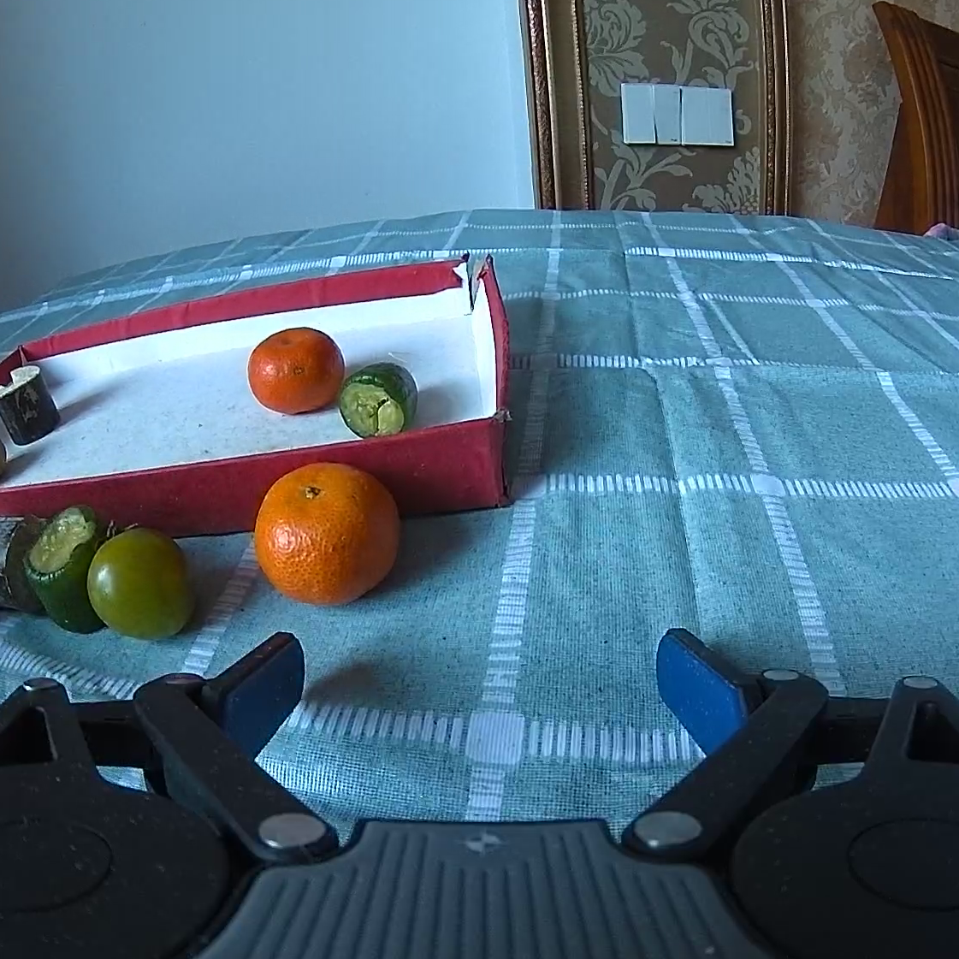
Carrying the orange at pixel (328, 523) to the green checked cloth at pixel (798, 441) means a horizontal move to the right in the frame.
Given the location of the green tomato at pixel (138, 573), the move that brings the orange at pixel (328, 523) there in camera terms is 58 millimeters to the left, 15 millimeters down and 5 millimeters back.
